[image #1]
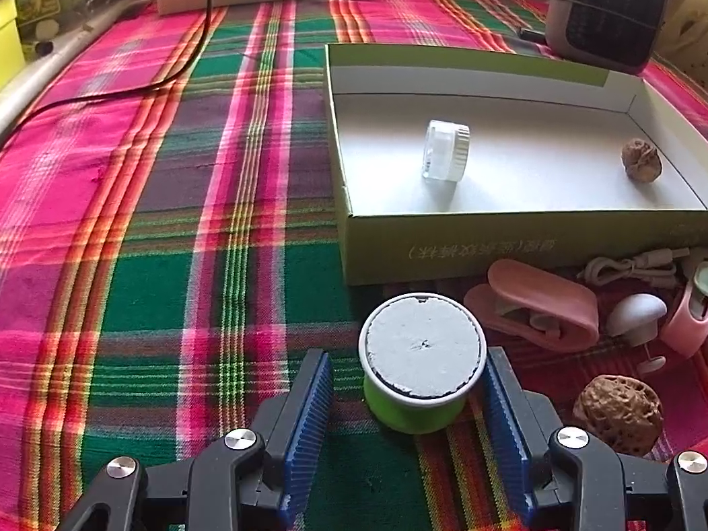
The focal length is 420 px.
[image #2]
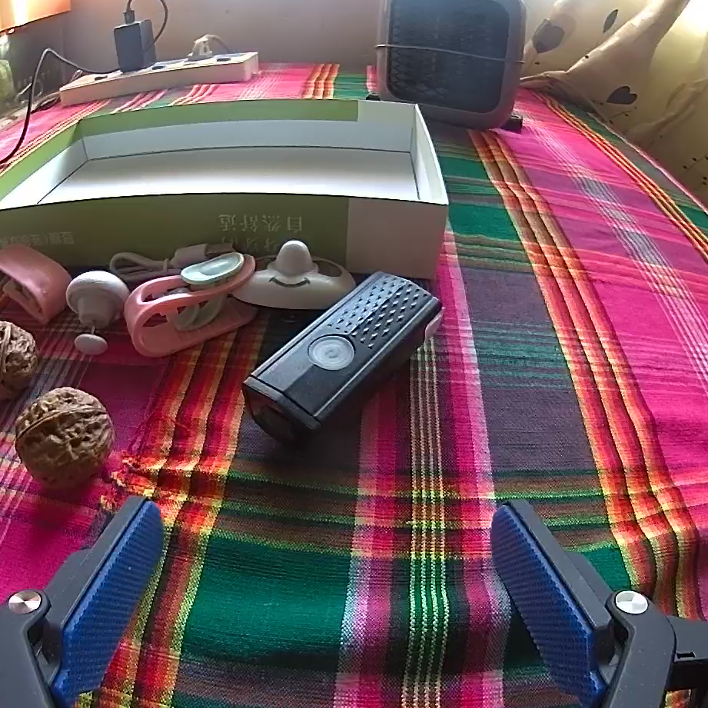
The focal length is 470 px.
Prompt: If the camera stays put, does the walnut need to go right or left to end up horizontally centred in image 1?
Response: left

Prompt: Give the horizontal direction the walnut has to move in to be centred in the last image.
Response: right

